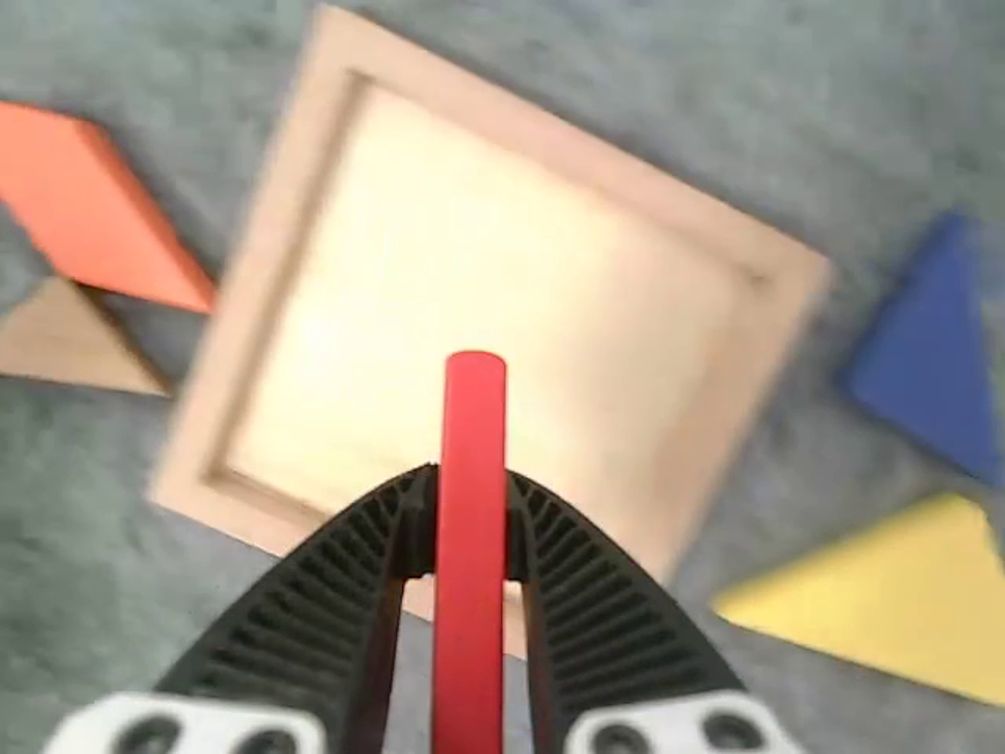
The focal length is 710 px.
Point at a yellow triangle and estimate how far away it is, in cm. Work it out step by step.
Location: (888, 603)
Edges: (856, 664), (903, 511)
Span in pixels = sqrt((903 - 856)^2 + (664 - 511)^2) = 160 px
Physical span: about 4.3 cm
Distance from the camera = focal length * physical span / span in pixels = 710 * 4.3 / 160 = 19.1 cm
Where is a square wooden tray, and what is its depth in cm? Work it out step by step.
Location: (503, 267)
Edges: (234, 249), (730, 458)
Span in pixels = sqrt((730 - 234)^2 + (458 - 249)^2) = 538 px
Physical span: about 13.3 cm
Distance from the camera = focal length * physical span / span in pixels = 710 * 13.3 / 538 = 17.6 cm
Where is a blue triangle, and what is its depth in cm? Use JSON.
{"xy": [935, 354], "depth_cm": 17.2}
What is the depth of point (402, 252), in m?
0.18
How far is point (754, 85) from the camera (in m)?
0.17
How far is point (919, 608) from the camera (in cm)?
18.7
